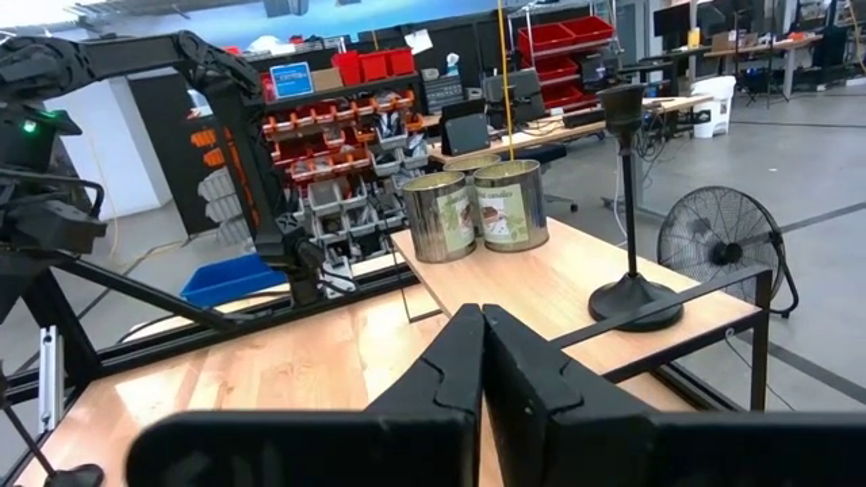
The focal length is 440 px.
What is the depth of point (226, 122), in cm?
65.4
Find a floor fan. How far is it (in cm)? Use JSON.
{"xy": [720, 234], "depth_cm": 178.0}
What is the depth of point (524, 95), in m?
3.317
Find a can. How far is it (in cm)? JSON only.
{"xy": [509, 190], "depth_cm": 47.6}
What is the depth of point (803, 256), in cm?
226.8
